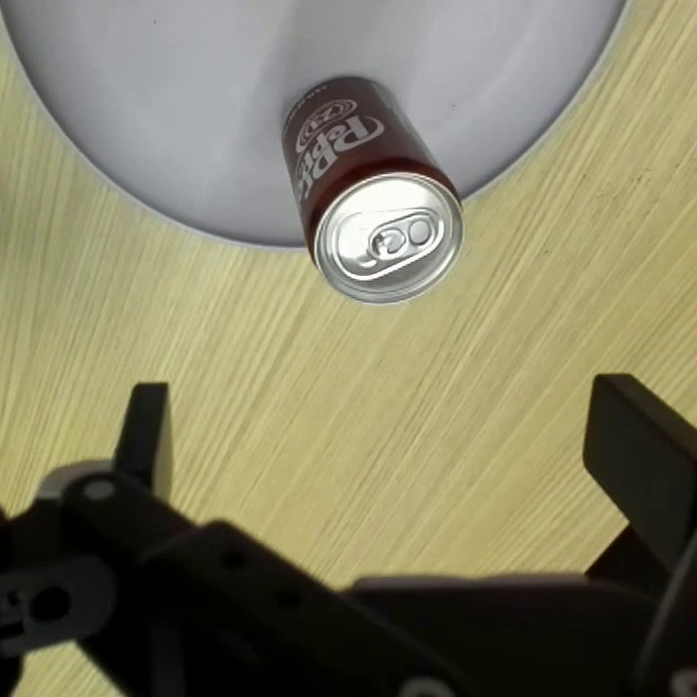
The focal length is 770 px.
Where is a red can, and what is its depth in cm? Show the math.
Location: (380, 210)
Edge pixels: (305, 233), (427, 149)
Size in pixels = √((427 - 305)² + (233 - 149)²) = 148 px
Actual size ≈ 5.3 cm
Depth = focal length × actual size / size in pixels = 770 × 5.3 / 148 = 27.6 cm
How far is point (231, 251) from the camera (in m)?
0.396
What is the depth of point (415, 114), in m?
0.356
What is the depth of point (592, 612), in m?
0.088
